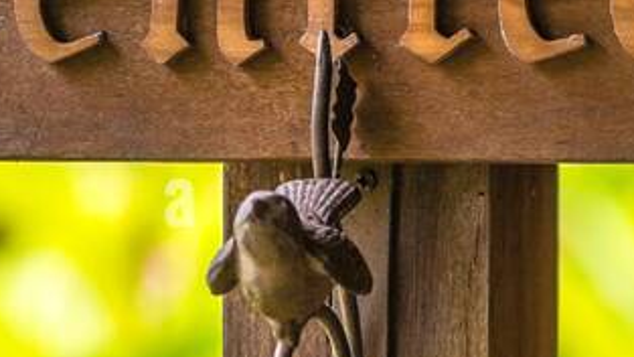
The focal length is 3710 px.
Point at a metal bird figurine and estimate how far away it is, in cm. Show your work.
Pixel: (300, 222)
Endpoints: (272, 327), (345, 65)
Apparent size = sqrt((345 - 272)**2 + (327 - 65)**2) = 272 px
Actual size ~ 10.1 cm
Depth = focal length * actual size / apparent size = 3710 * 10.1 / 272 = 137.8 cm
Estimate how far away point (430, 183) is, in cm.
143.4
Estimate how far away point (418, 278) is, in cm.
143.5
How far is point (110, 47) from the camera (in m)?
1.43
